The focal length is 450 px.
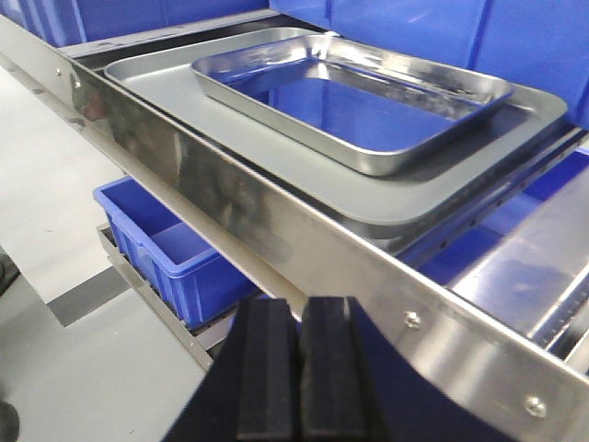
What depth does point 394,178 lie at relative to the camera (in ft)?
1.016

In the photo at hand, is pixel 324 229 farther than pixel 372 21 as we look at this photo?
No

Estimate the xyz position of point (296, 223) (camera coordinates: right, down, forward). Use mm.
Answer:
(1, 10, 255)

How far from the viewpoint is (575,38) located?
1.204 ft

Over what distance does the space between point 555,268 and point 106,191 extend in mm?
984

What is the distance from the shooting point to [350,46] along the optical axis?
20.00 inches

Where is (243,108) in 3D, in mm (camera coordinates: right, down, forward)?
(-44, -84, 390)

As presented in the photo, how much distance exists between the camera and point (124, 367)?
4.330ft

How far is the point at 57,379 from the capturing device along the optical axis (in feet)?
4.300

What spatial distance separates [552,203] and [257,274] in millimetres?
184

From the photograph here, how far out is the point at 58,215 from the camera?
1.253m

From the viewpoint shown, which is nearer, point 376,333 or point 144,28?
point 376,333

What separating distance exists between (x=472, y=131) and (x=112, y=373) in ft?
4.184

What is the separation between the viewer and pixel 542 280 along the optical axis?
198mm

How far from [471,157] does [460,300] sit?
6.76 inches

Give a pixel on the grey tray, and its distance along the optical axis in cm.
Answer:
(152,73), 50.0 cm

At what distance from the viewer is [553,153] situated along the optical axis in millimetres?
375

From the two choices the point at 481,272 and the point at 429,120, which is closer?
the point at 481,272
